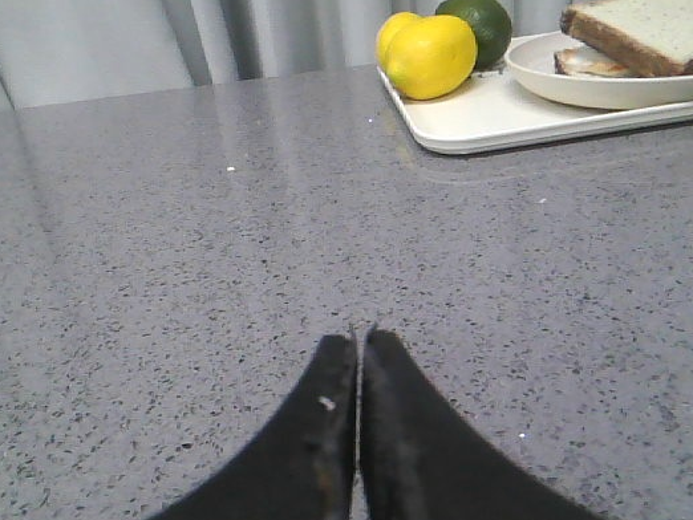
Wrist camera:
Estimate the distance from the camera to pixel 243,194. (Unit: millimetres) No need to be exact. Tell me briefly.
Answer: The distance from the camera to pixel 243,194 is 404 millimetres.
Which object, pixel 37,11 or pixel 505,506, has more distance to the camera? Answer in a sentence.
Answer: Measured from the camera, the farther of pixel 37,11 and pixel 505,506 is pixel 37,11.
which is nearer, pixel 456,19 or pixel 376,238
Answer in a sentence.
Answer: Of pixel 456,19 and pixel 376,238, nearest the camera position is pixel 376,238.
how far away is pixel 659,384 from the camera in this shot
(Unit: millimetres) No need to be exact. Tell me briefly.
Answer: Looking through the camera, pixel 659,384 is about 212 millimetres away.
Pixel 425,475 closer than 30 millimetres to the lens? Answer yes or no.
Answer: no
Between pixel 37,11 and pixel 425,475, what's the distance (millimetres)? No need to be exact. Tell me briefly.
Answer: The straight-line distance between pixel 37,11 and pixel 425,475 is 700 millimetres.
